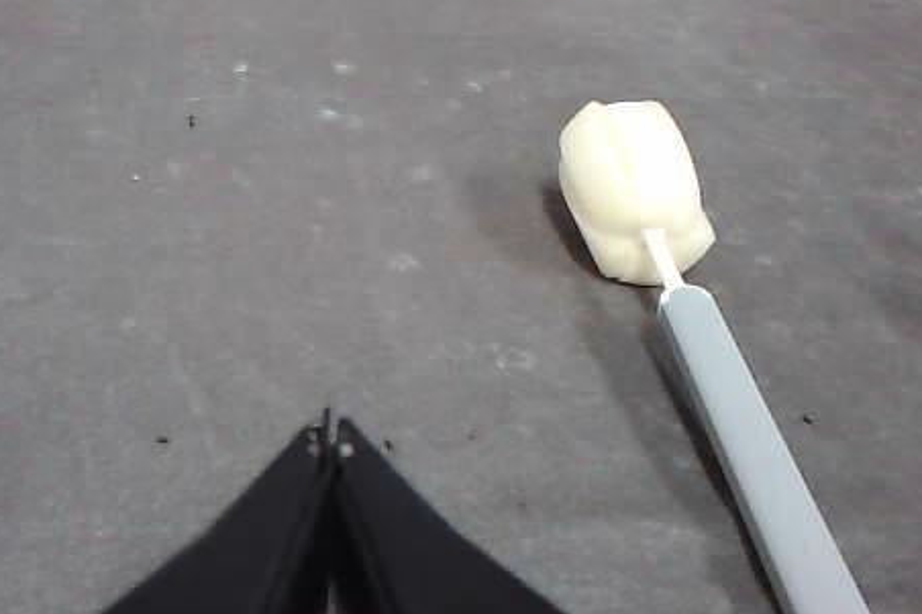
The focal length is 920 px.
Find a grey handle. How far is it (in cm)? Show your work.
Pixel: (814, 586)
Opposite edges: (732, 488), (793, 458)
Size in the image = sqrt((793 - 732)^2 + (488 - 458)^2) = 68 px
True size: about 1.9 cm
Distance = focal length * true size / size in the image = 920 * 1.9 / 68 = 25.7 cm
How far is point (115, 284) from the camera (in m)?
0.369
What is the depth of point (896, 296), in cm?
38.7
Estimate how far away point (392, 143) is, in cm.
49.2
